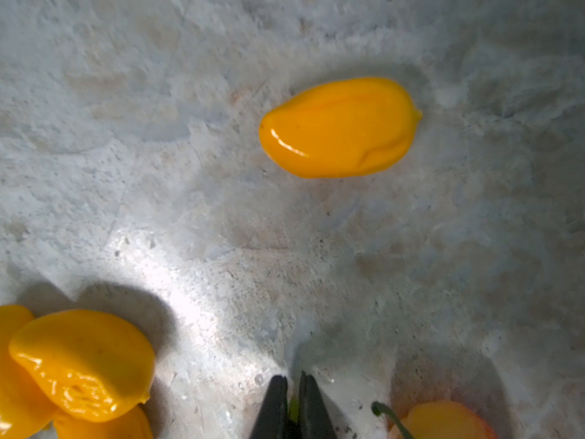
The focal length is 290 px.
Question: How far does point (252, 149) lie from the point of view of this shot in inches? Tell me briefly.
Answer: Somewhere near 3.5 in.

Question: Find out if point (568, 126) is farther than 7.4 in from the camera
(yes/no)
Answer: No.

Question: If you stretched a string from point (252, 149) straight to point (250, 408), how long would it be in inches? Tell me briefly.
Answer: That's roughly 3.4 in.

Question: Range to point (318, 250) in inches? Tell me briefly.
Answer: Somewhere near 3.8 in.

